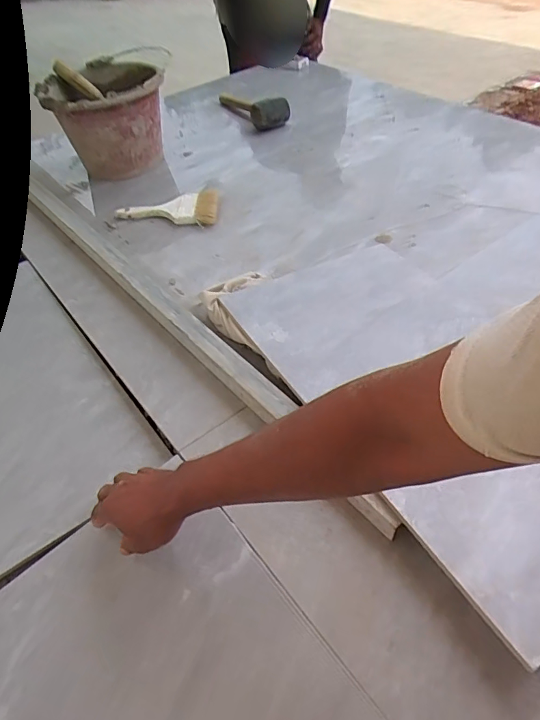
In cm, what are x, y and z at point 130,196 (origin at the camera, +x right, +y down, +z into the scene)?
(-31.4, -36.8, 107.8)

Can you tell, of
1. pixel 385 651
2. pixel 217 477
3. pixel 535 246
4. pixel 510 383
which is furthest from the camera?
pixel 535 246

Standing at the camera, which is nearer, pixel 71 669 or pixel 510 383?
pixel 510 383

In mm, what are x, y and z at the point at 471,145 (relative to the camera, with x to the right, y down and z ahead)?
(474, -506, 1129)

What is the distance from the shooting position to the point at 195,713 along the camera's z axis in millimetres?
437

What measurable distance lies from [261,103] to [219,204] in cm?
46.1

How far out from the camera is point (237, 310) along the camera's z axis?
0.74 metres

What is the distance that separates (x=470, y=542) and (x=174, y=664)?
318 millimetres

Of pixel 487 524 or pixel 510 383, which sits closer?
pixel 510 383

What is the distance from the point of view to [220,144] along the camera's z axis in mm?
1269

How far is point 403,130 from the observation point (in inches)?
49.22

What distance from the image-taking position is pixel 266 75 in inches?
62.98

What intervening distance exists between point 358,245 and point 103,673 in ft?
2.53

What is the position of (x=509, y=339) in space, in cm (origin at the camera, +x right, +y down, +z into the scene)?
(11.7, -1.0, 23.5)

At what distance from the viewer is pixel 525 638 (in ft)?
1.37

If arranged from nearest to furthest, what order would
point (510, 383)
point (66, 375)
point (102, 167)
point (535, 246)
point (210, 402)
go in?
1. point (510, 383)
2. point (210, 402)
3. point (66, 375)
4. point (535, 246)
5. point (102, 167)

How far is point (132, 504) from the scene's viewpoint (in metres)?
0.47

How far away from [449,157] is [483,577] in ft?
3.17

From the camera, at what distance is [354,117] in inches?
55.86

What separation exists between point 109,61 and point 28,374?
2.914 feet

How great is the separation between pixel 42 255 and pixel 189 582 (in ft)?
2.51

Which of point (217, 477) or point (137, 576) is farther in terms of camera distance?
point (137, 576)

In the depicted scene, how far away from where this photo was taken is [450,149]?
113.4 cm
